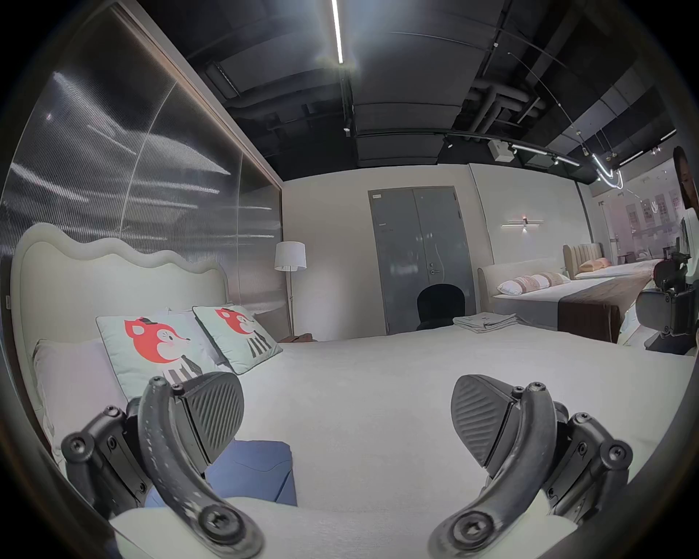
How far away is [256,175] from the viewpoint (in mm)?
2292

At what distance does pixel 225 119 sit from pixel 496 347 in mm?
2763

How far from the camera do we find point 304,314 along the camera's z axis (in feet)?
9.656

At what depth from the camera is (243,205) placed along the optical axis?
195.7 centimetres

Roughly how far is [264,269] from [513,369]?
8.101ft

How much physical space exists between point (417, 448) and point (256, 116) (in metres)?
3.736

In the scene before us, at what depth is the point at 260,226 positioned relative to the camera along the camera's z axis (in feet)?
7.718

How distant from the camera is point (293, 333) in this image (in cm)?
281.9

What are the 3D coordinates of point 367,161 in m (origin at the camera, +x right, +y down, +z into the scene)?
(0.280, -1.859, 2.916)

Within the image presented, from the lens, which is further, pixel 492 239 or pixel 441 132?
pixel 492 239

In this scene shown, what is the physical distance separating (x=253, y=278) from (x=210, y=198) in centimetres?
96.5

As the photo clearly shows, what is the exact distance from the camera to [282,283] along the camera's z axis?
9.309 feet

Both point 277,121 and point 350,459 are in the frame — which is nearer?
point 350,459

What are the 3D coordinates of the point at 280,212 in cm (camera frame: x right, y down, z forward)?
(-110.8, -105.8, 307.5)

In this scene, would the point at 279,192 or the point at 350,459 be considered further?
the point at 279,192

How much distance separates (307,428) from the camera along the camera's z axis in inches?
15.61

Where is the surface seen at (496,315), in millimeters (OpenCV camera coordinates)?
(944, 238, 1112)

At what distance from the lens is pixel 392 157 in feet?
9.361

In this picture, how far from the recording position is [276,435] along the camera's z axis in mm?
367

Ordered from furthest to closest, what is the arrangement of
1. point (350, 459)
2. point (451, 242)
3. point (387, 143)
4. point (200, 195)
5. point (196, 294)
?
point (451, 242) > point (387, 143) > point (200, 195) > point (196, 294) > point (350, 459)

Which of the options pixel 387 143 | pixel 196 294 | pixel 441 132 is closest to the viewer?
pixel 196 294

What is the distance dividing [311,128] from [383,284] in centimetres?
298.1

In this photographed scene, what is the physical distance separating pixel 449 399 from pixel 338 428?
11.40 inches
